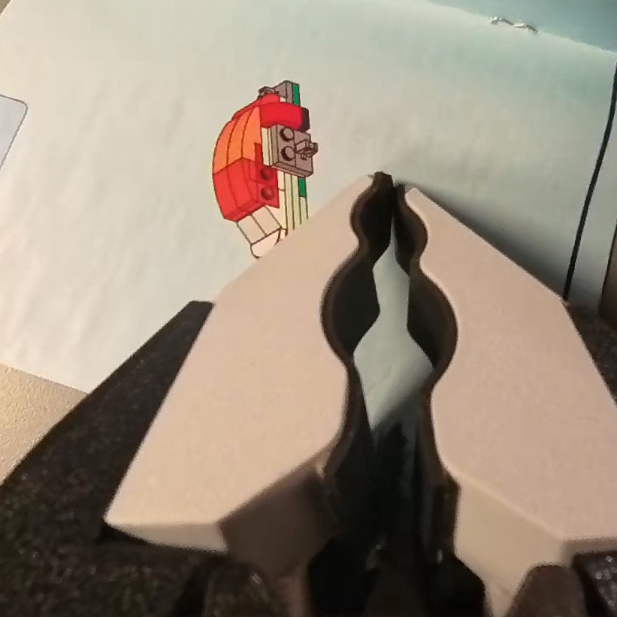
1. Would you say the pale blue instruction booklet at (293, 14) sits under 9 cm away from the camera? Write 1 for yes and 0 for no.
0
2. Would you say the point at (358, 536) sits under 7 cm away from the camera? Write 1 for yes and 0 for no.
0
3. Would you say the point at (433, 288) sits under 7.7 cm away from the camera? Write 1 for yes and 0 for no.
0
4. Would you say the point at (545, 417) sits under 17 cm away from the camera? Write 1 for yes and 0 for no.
1
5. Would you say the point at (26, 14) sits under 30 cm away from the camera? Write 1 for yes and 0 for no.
1
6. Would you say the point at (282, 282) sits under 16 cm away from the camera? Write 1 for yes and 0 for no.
1
